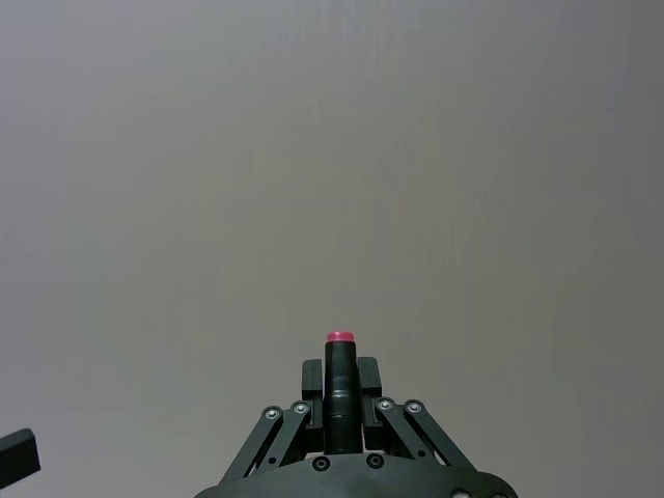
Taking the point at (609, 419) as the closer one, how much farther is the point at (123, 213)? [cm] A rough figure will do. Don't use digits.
Five centimetres.

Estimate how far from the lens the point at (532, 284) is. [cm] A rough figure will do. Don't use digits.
Twenty-six centimetres.

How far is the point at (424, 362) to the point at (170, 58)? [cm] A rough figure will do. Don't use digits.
Twenty-eight centimetres.

